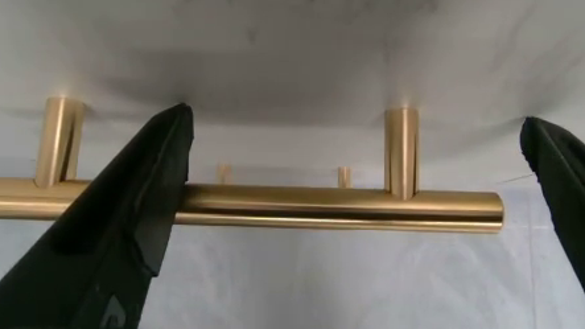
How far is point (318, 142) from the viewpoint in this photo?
223 millimetres

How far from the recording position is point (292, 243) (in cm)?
50.6

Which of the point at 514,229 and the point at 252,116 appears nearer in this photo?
the point at 252,116

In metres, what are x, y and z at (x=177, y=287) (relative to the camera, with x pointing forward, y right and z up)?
(0.503, -0.126, -0.136)

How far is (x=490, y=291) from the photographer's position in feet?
1.63

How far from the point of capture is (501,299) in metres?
0.49

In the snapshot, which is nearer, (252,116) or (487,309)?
(252,116)

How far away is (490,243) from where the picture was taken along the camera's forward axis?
0.50 meters

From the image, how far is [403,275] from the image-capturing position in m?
0.50

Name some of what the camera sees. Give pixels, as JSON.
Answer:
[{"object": "handle bar", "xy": [305, 206]}]

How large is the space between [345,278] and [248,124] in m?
0.34

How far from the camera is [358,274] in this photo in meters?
0.50

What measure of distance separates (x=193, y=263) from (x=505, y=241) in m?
0.36

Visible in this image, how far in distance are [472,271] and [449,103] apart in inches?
15.92

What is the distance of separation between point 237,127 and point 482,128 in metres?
0.11

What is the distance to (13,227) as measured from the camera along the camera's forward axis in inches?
20.40

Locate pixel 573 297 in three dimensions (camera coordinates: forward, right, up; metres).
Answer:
(0.491, 0.331, -0.157)
